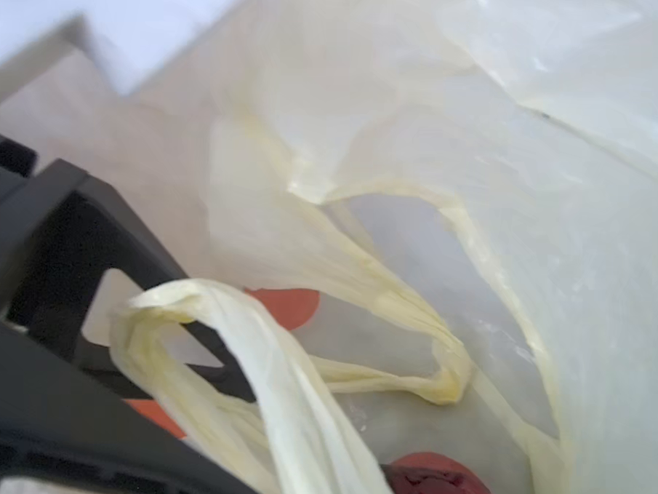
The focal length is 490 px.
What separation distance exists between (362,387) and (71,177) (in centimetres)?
15.5

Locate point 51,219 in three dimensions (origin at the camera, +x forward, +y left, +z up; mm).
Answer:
(130, 69, 6)

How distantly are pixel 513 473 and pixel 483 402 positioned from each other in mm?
32

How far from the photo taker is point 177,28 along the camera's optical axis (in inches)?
3.23

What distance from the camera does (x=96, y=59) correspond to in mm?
83

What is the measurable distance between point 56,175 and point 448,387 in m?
0.18

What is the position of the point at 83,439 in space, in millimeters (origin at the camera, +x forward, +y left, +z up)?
(85, 41, -31)

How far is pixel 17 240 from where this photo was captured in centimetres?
10.8

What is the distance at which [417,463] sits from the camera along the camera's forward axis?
0.21 meters

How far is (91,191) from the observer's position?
145 mm

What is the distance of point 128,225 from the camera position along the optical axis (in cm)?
14.6

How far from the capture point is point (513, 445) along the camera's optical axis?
0.21 meters

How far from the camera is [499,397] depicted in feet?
0.73

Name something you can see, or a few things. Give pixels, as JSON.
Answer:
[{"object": "twisted bag handle", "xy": [310, 440]}]
